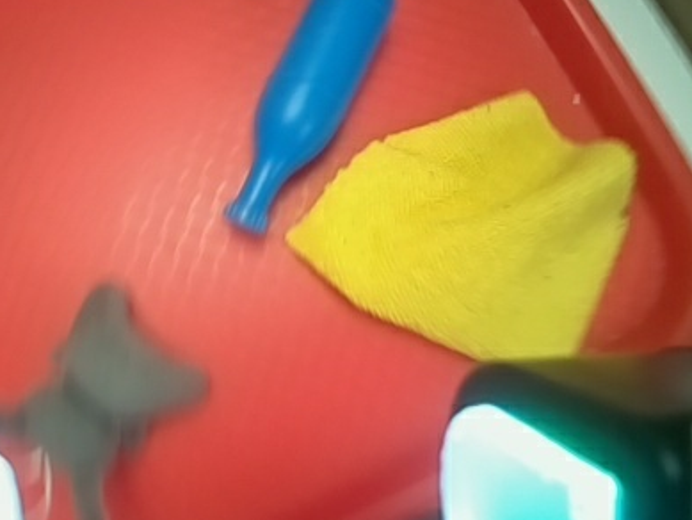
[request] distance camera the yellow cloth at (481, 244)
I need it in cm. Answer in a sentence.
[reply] In this image, the depth of the yellow cloth at (481, 244) is roughly 21.9 cm.
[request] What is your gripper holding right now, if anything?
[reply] Nothing that I can see.
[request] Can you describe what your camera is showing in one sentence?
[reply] A yellow cloth, a blue bottle-shaped object and a blurry grey object lie on a red surface, with part of a dark gripper with a bright glowing patch at the lower right.
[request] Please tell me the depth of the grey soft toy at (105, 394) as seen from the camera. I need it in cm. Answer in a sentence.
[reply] The depth of the grey soft toy at (105, 394) is 20.4 cm.
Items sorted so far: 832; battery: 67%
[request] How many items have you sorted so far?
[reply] I have sorted 832 items so far.
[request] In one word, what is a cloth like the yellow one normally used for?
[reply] Cleaning
